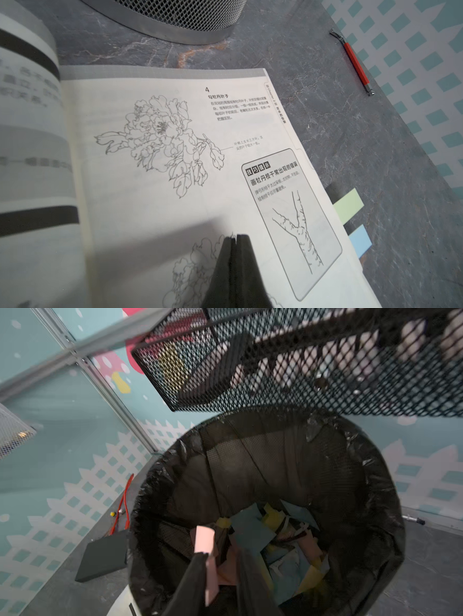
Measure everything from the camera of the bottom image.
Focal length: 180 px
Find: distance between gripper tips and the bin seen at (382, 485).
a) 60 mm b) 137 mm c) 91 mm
b)
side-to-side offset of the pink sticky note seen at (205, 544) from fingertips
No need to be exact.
10 mm to the left
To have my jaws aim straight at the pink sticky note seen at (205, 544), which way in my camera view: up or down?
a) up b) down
a)
